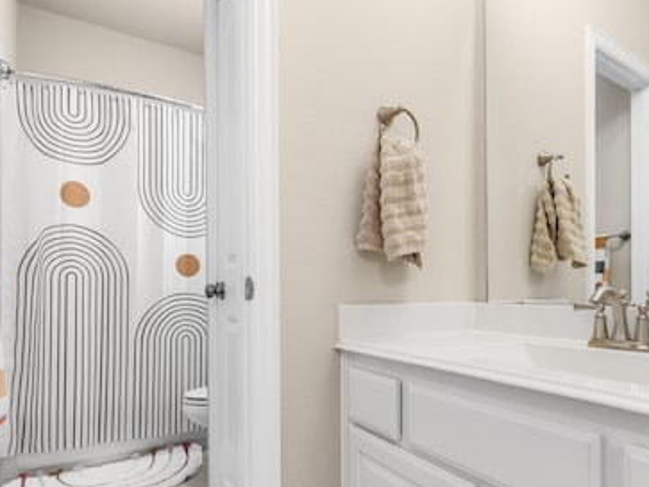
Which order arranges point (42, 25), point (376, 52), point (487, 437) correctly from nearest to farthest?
point (487, 437) < point (376, 52) < point (42, 25)

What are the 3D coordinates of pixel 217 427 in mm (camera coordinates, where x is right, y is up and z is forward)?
(-385, -685, 1747)

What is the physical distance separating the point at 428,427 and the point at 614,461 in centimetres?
40

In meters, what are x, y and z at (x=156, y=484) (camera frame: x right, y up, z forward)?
(-0.78, -1.15, 2.25)

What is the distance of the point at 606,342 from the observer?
1.00 meters

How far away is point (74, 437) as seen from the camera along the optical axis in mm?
2518

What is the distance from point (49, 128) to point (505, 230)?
2.32m

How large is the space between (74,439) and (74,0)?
245cm

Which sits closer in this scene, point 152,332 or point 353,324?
point 353,324

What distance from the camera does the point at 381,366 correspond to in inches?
43.0

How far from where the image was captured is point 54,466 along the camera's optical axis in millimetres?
2507

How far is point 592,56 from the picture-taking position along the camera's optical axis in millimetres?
1223

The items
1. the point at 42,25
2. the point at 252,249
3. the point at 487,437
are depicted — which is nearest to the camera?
the point at 487,437

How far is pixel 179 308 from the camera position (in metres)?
2.84

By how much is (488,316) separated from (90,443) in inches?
86.9

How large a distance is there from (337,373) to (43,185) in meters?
2.05

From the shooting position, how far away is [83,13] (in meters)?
3.22

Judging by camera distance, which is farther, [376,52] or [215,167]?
[215,167]

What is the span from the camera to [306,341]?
1.24 m

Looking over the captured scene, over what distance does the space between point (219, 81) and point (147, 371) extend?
1670 millimetres

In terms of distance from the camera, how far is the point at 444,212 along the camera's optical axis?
1491 millimetres

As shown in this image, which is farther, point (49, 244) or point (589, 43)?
point (49, 244)

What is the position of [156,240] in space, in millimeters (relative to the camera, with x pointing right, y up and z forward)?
(-914, -5, 2809)
